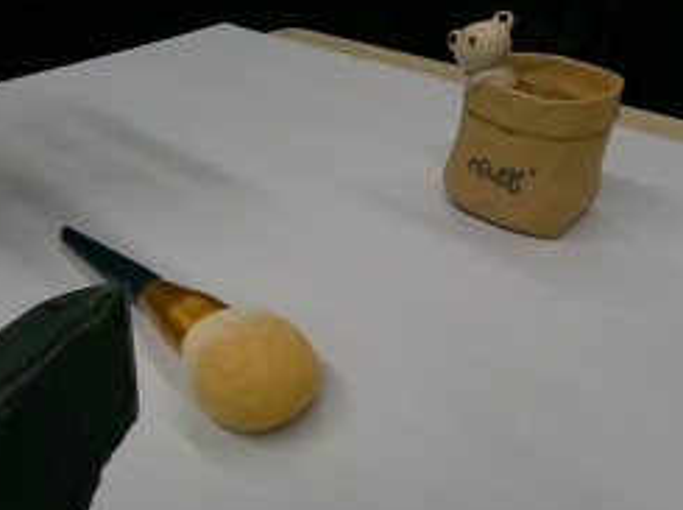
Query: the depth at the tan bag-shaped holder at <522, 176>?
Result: Roughly 30.5 cm.
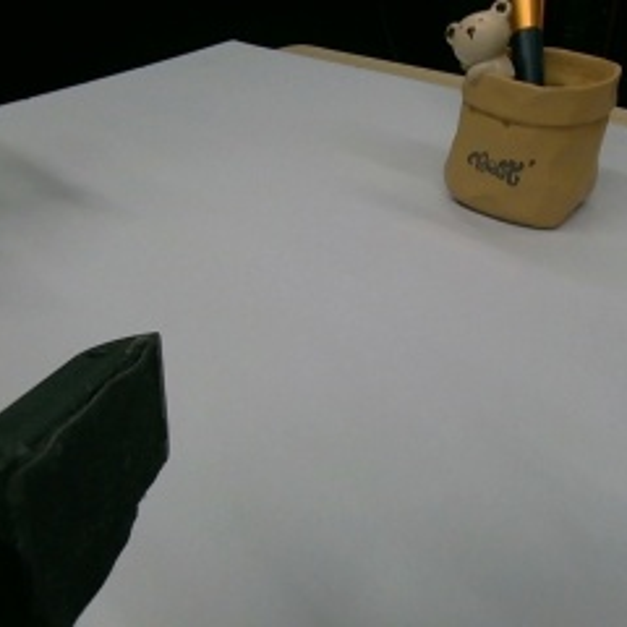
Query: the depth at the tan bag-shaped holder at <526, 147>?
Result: Roughly 28.5 cm.
